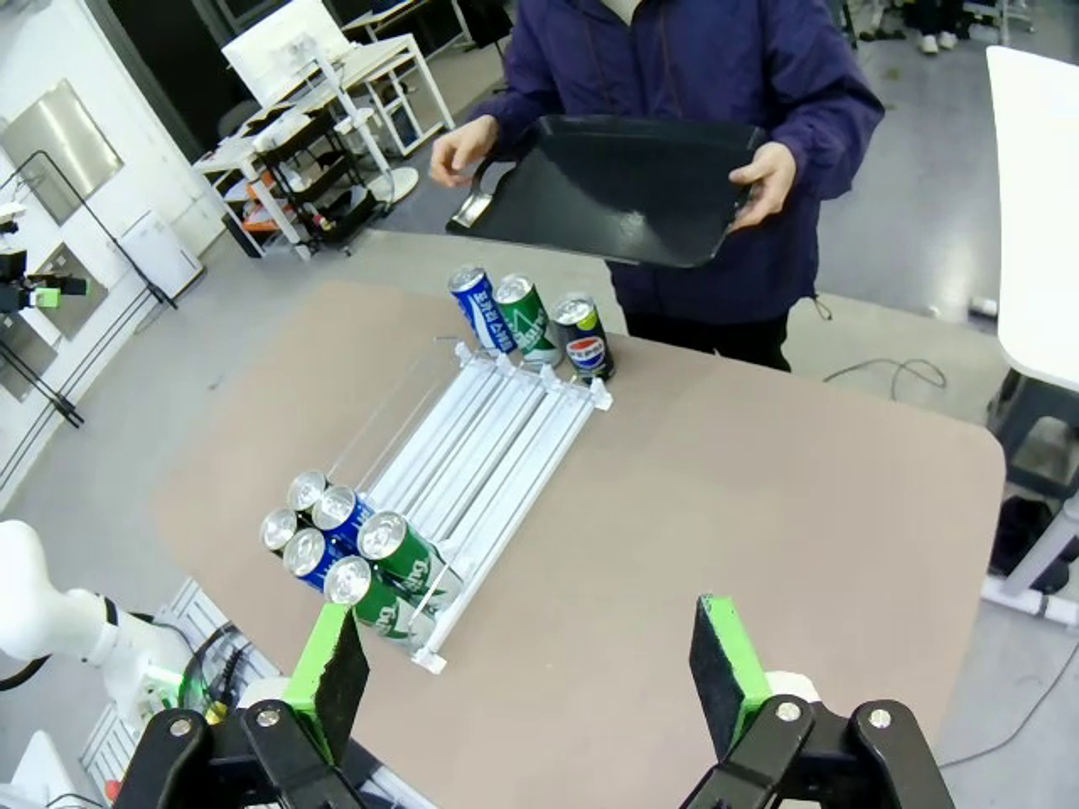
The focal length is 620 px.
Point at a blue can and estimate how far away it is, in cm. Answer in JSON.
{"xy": [469, 285], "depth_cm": 76.2}
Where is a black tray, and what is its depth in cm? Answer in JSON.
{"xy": [612, 169], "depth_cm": 71.5}
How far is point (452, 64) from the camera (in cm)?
434.4
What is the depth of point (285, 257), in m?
3.15
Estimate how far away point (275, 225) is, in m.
3.03
